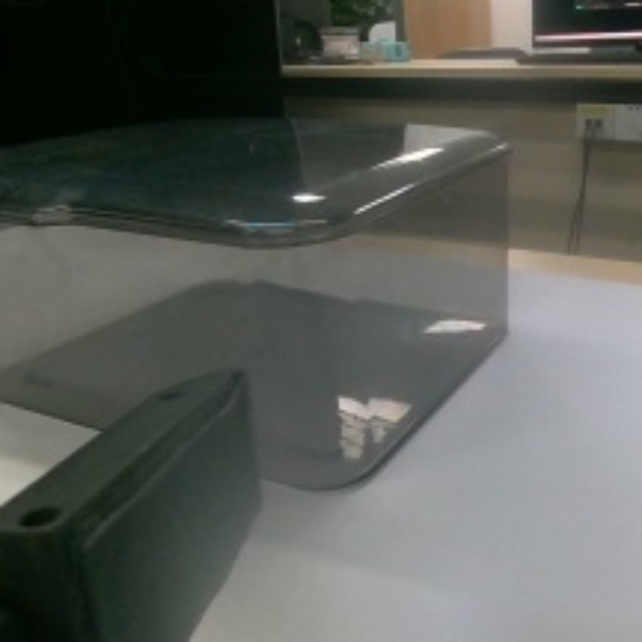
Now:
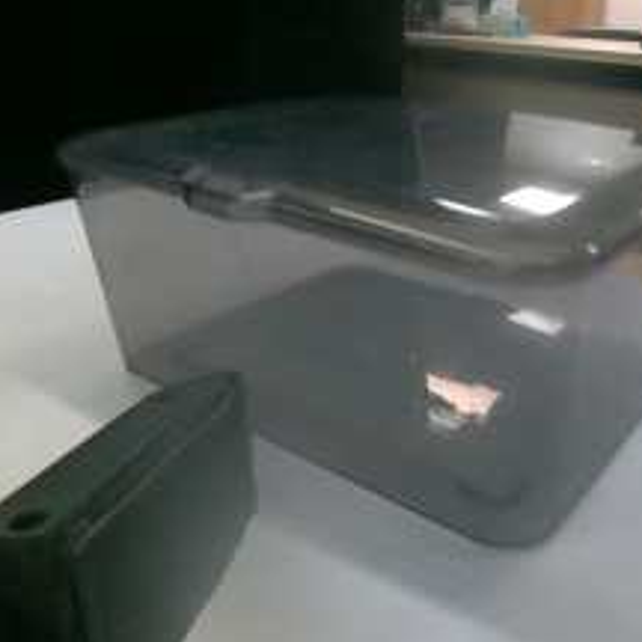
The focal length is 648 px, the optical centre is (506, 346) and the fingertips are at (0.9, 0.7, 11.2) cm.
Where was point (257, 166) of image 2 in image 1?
[63, 179]
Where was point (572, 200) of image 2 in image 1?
[344, 178]
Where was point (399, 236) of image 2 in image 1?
[183, 220]
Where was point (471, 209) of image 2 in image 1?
[246, 191]
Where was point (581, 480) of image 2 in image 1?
[398, 428]
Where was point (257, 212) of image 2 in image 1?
[60, 217]
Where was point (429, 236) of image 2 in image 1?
[207, 216]
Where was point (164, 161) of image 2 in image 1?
out of view
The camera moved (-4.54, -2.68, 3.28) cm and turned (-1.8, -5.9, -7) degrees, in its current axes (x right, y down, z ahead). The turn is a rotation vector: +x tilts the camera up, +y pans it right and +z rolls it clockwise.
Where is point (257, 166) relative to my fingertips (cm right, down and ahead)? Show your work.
Same point in image 1: (63, 179)
Lens distortion: small
With the camera's turn undone = (63, 179) rotated by (1.8, 5.9, 7) degrees = (174, 121)
Shift in x = 174 − 257 = -83 px
Pixels from centre = 174 − 506 = -332 px
Depth = (focal length × move right − pixels from centre × move ahead) / shift = (648 × (-4.54) − (-332) × 3.28) / (-83) = (-2941.92 − (-1088.96)) / (-83) = -1852.96 / (-83) = 22.3 cm
Right of the camera = (x − centre x) × depth / focal length = (257 − 506) × 22.3 / 648 = -8.6 cm
Down from the camera = (y − centre y) × depth / focal length = (166 − 346) × 22.3 / 648 = -6.2 cm
From the fingertips = (right, down, depth) − fingertips = (-8.6, -6.2, 22.3) − (0.9, 0.7, 11.2) = (-9.5, -6.9, 11.1) cm
Between the fingers? no
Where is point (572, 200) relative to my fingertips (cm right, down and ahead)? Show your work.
Same point in image 1: (344, 178)
Lens distortion: small
With the camera's turn undone = (344, 178) rotated by (1.8, 5.9, 7) degrees = (435, 145)
Shift in x = 435 − 572 = -137 px
Pixels from centre = 435 − 506 = -71 px
Depth = (focal length × move right − pixels from centre × move ahead) / shift = (648 × (-4.54) − (-71) × 3.28) / (-137) = (-2941.92 − (-232.88)) / (-137) = -2709.04 / (-137) = 19.8 cm
Right of the camera = (x − centre x) × depth / focal length = (572 − 506) × 19.8 / 648 = 2.0 cm
Down from the camera = (y − centre y) × depth / focal length = (200 − 346) × 19.8 / 648 = -4.5 cm
From the fingertips = (right, down, depth) − fingertips = (2.0, -4.5, 19.8) − (0.9, 0.7, 11.2) = (1.1, -5.2, 8.6) cm
Between the fingers? no
